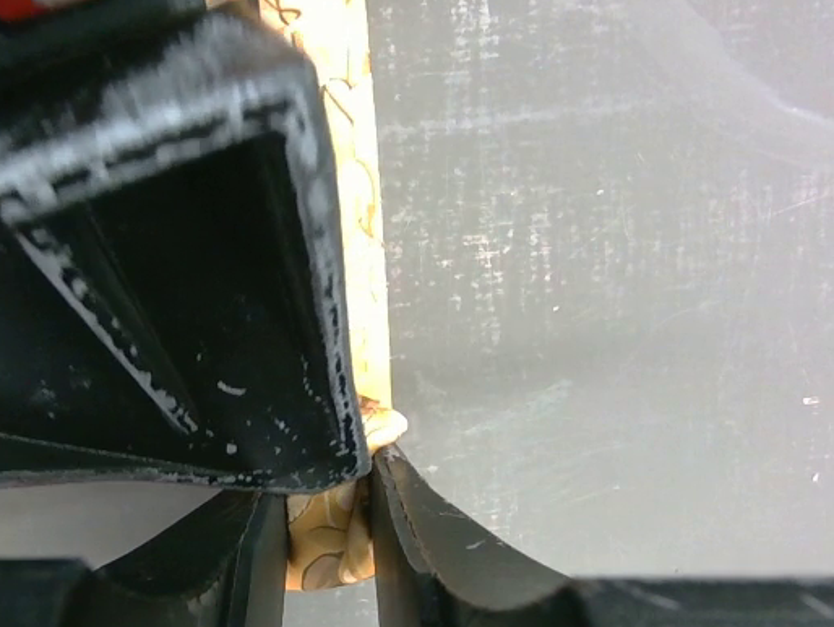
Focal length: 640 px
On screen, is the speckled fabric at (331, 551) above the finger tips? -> no
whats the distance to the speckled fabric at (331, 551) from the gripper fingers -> ~2.2 centimeters
